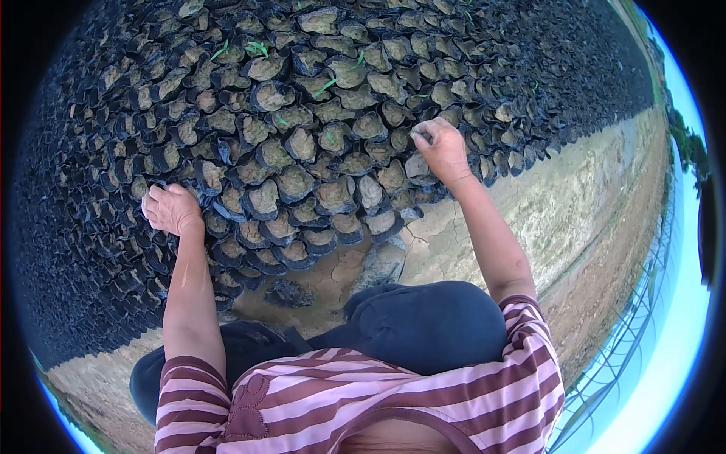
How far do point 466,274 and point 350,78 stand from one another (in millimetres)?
642

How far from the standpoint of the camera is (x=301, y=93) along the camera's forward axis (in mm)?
338

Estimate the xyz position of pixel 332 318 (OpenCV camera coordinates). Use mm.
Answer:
(-89, 241, 614)

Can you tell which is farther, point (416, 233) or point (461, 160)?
point (416, 233)

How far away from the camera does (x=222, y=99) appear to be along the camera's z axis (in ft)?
1.006

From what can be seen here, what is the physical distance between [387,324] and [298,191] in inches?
11.78

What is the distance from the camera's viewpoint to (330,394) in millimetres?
162

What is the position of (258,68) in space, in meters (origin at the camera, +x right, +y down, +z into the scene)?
(-0.191, -0.294, 0.308)

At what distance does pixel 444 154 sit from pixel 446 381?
0.319 m

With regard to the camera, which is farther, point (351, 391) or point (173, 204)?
point (173, 204)

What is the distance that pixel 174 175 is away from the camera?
325 millimetres

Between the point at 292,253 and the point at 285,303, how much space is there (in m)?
0.171

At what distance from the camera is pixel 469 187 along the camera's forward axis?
1.133 feet

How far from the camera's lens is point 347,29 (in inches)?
12.55

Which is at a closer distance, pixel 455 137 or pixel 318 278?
pixel 455 137

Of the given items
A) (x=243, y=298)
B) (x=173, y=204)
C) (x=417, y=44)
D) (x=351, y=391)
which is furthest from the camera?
(x=243, y=298)

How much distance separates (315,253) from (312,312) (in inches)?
8.71

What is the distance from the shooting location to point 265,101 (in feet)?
1.130

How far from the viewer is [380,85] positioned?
378mm

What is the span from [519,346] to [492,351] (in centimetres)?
2.5

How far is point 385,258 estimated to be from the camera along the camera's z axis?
53.2 cm

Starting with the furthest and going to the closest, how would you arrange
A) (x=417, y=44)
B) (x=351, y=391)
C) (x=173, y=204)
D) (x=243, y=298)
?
(x=243, y=298) → (x=417, y=44) → (x=173, y=204) → (x=351, y=391)

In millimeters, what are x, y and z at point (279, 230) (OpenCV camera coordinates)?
(-167, -2, 440)
